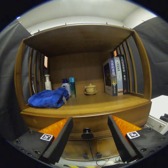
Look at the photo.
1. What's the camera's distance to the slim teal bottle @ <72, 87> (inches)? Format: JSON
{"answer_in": 20.8}
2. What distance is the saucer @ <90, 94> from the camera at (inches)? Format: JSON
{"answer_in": 20.6}
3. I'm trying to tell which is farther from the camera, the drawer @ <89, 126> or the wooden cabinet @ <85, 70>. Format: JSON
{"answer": "wooden cabinet"}
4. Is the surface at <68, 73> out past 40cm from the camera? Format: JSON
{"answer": true}
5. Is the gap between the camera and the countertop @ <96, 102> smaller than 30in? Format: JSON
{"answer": true}
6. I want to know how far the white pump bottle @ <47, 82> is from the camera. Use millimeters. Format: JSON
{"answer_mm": 506}
